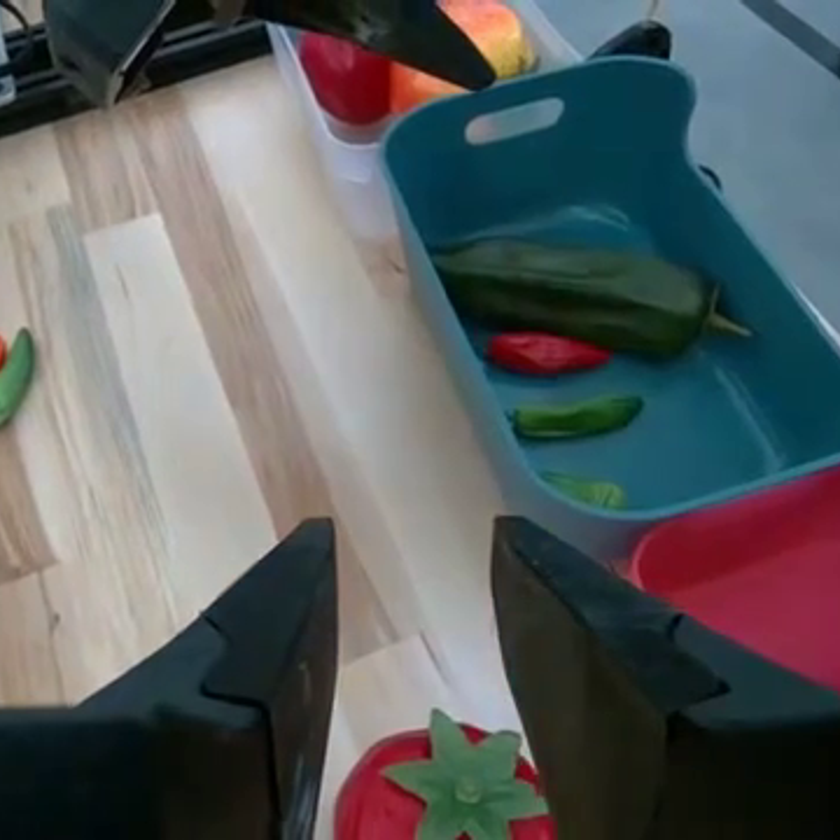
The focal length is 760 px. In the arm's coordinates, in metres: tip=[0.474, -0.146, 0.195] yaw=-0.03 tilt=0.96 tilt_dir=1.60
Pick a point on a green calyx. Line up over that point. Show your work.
Green calyx: at (449, 789)
Where the gripper would land: (419, 749)
Gap right in the image ≈ 0.008 m
Gap up in the image ≈ -0.011 m
Image right, in the arm's axes = (cos(yaw), sin(yaw)) = (cos(-0.03), sin(-0.03)) = (1.000, -0.030)
Image up, in the arm's axes = (-sin(yaw), cos(yaw)) = (0.030, 1.000)
Move = gap right × image right + gap up × image up = 0.008 × (1.000, -0.030) + (-0.011) × (0.030, 1.000) = (0.008, -0.011) m
New position = tip + move = (0.474, -0.146) + (0.008, -0.011) = (0.482, -0.157) m
Distance to move = √(0.008² + (-0.011)²) = 0.014 m
Lined up before moving (within 0.02 m)? 0.014 < 0.02, so yes
